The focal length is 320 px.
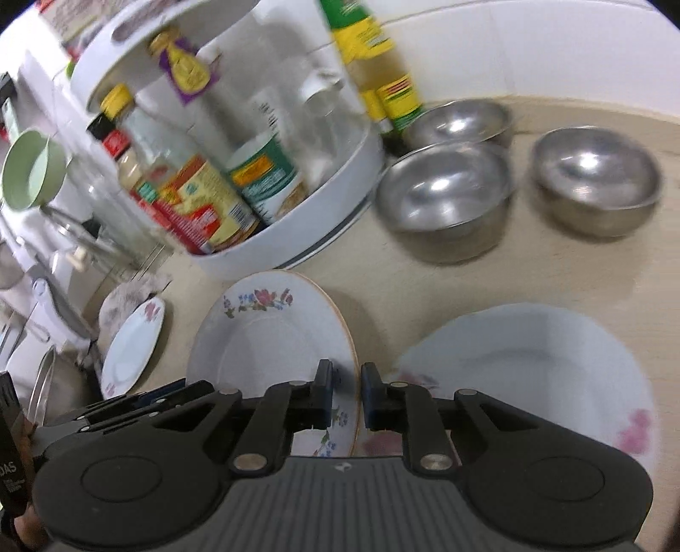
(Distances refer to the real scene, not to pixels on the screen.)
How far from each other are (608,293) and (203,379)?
0.974ft

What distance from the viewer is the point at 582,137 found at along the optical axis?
188 mm

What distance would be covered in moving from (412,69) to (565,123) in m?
0.20

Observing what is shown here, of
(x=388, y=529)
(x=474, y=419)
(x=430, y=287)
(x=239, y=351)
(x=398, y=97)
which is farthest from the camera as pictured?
(x=398, y=97)

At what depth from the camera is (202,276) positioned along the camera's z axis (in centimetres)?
43.1

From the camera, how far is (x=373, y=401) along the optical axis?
95 millimetres

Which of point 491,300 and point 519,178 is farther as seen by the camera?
point 519,178

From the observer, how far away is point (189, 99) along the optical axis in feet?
0.71

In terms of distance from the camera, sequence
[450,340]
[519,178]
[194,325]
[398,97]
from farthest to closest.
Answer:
1. [194,325]
2. [398,97]
3. [519,178]
4. [450,340]

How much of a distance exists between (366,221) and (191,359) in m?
0.22

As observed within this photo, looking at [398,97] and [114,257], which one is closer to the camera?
[398,97]

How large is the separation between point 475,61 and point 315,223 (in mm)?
274

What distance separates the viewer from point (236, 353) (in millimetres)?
209

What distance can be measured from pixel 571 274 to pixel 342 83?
0.39 meters

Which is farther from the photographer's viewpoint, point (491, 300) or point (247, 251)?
point (247, 251)

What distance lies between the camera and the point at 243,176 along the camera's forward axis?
0.910 ft

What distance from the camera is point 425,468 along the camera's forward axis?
0.174 ft

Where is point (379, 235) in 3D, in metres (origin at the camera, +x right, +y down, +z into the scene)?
(0.036, -0.055, 0.305)

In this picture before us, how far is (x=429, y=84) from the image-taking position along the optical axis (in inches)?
13.15

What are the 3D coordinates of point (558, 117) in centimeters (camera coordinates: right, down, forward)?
(24.4, -19.6, 25.4)

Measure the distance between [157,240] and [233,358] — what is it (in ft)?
1.50

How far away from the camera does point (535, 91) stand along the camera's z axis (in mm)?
258

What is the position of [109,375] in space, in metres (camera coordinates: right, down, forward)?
(-0.366, 0.133, 0.384)
